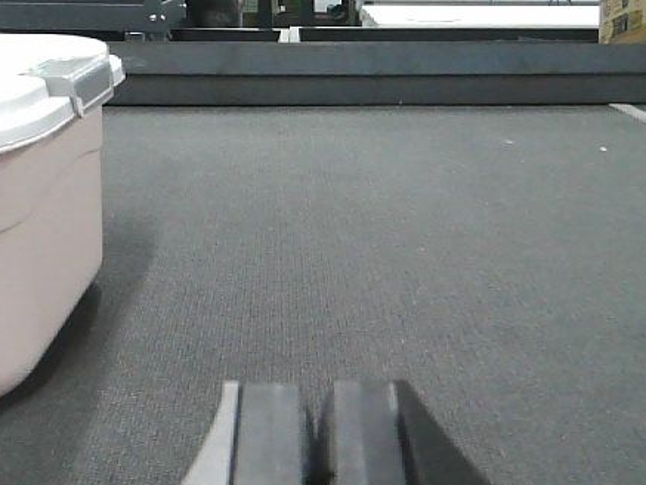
How much distance separates the camera from the low dark rail near (429,71)?
~969mm

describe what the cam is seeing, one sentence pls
A dark grey textured surface with a pale pink, white-lidded container at the left edge, the gripper's fingers at the bottom, and a dark rail running across the back.

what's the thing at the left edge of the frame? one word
Container

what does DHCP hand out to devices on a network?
IP addresses

